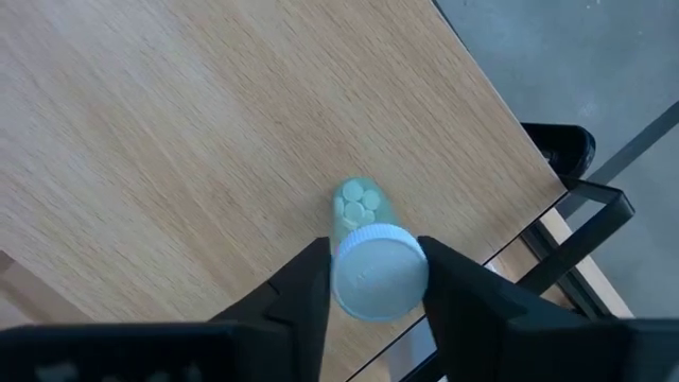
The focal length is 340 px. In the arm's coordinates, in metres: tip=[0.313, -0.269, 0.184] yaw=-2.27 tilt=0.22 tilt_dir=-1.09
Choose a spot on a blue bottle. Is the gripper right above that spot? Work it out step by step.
Blue bottle: at (379, 278)
Where the gripper would land: (379, 249)
Gap right in the picture ≈ -0.004 m
Gap up in the picture ≈ -0.001 m
Picture right, in the arm's axes = (cos(yaw), sin(yaw)) = (cos(-2.27), sin(-2.27)) = (-0.644, -0.765)
Picture up, in the arm's axes = (-sin(yaw), cos(yaw)) = (0.765, -0.644)
Move = gap right × picture right + gap up × picture up = -0.004 × (-0.644, -0.765) + (-0.001) × (0.765, -0.644) = (0.002, 0.004) m
Target = tip + move = (0.313, -0.269) + (0.002, 0.004) = (0.315, -0.265) m
Distance to move = √(0.002² + 0.004²) = 0.004 m
Lined up (within 0.02 m)? 0.004 < 0.02, so yes
